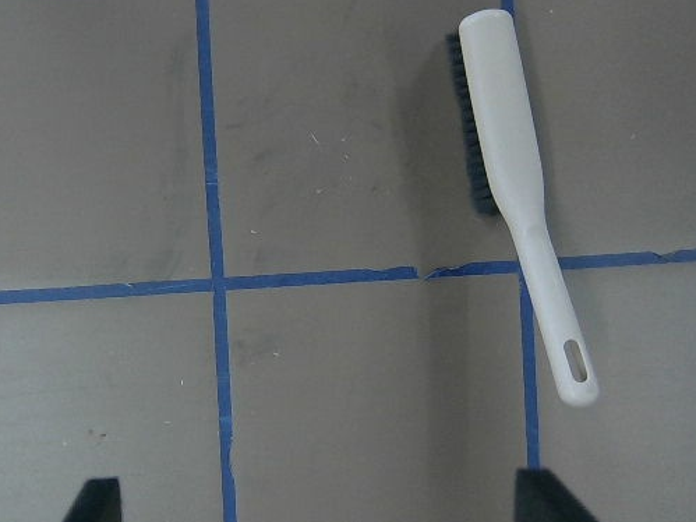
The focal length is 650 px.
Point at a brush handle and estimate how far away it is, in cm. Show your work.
Location: (558, 323)
Edge pixels: (530, 227), (583, 405)
Size in the image = √((583 − 530)² + (405 − 227)²) = 186 px
Physical size ≈ 12.0 cm
Distance = focal length × physical size ÷ size in the image = 650 × 12.0 ÷ 186 = 41.9 cm
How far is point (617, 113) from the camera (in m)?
0.502
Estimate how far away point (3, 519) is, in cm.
48.6
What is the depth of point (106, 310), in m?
0.489
